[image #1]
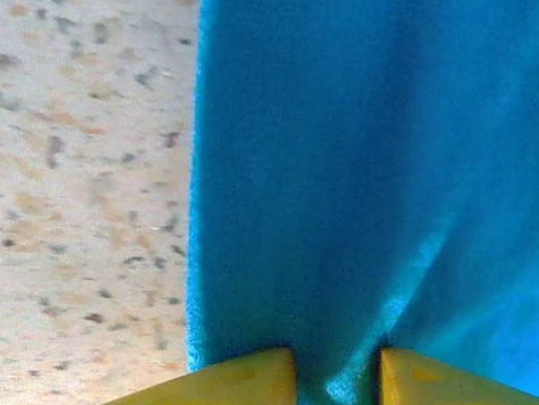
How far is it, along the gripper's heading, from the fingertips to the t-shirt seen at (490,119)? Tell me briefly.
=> 0.014 m along the approach axis.
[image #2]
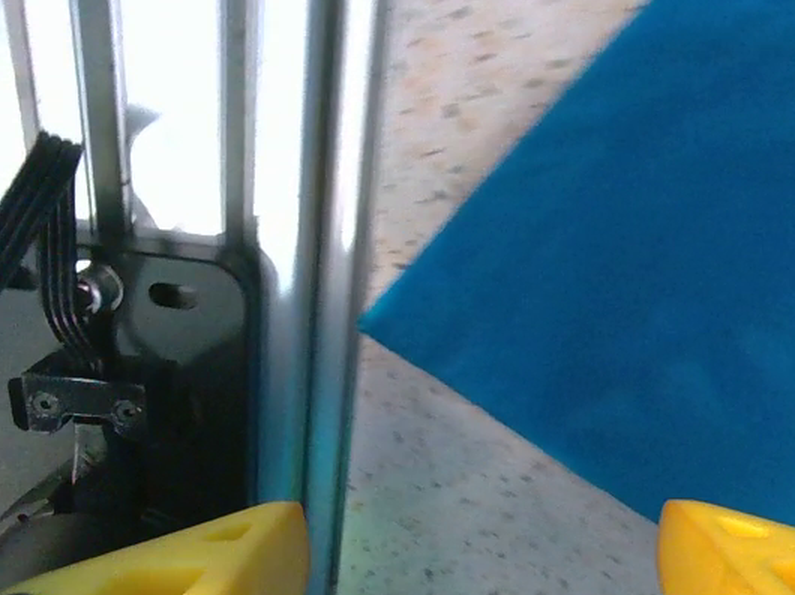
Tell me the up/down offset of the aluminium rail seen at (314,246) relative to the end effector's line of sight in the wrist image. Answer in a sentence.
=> I'd say 0.022 m up.
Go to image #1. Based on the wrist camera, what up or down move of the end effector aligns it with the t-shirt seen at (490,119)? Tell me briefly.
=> 0.046 m up relative to the gripper axis.
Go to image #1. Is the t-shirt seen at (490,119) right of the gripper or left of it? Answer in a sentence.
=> For the t-shirt seen at (490,119), it's right.
